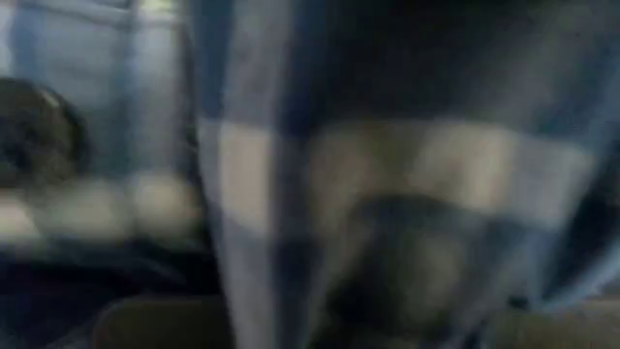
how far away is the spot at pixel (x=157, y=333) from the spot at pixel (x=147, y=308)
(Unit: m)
0.004 m

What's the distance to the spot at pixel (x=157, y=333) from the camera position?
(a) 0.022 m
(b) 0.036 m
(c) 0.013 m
b

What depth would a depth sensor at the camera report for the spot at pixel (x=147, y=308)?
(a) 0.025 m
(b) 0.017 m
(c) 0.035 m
c

